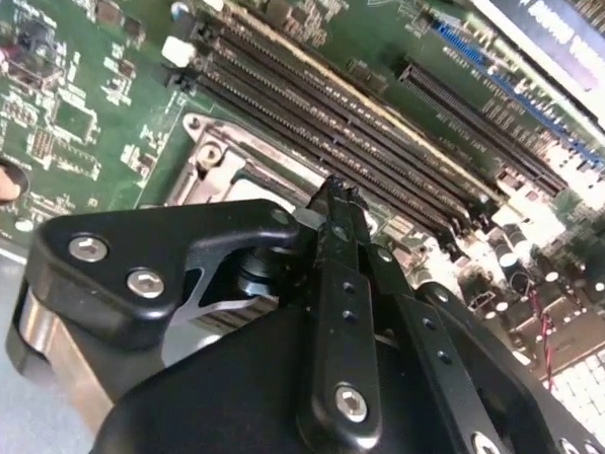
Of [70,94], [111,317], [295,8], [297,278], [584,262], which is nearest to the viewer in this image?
[111,317]

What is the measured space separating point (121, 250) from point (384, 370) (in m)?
0.056

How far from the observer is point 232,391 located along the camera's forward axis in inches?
2.48

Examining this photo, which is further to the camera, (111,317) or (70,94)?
(70,94)

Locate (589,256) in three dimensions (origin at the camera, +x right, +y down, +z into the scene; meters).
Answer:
(0.146, 0.015, 0.200)

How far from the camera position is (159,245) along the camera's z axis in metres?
0.080

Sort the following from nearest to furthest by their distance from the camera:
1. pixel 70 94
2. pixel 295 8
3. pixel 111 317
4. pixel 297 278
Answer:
pixel 111 317 < pixel 297 278 < pixel 295 8 < pixel 70 94

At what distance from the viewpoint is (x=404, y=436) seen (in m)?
0.068

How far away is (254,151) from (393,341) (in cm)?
11.2

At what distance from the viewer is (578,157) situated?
6.72 inches

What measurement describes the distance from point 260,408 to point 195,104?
0.138 m

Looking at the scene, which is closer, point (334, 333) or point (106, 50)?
point (334, 333)

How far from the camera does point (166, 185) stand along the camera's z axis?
0.631ft

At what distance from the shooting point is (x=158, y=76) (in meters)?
0.146

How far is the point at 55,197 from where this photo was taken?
200 millimetres

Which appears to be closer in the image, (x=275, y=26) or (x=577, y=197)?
(x=275, y=26)

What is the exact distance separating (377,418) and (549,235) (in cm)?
17.5

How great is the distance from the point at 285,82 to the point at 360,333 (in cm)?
11.3

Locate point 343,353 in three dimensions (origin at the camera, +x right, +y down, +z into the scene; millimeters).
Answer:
(7, 22, 71)

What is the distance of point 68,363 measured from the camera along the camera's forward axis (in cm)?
6.7

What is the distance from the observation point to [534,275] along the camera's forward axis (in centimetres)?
20.8

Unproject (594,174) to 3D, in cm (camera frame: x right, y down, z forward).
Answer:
(13.0, -2.3, 17.5)

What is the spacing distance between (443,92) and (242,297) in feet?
0.351
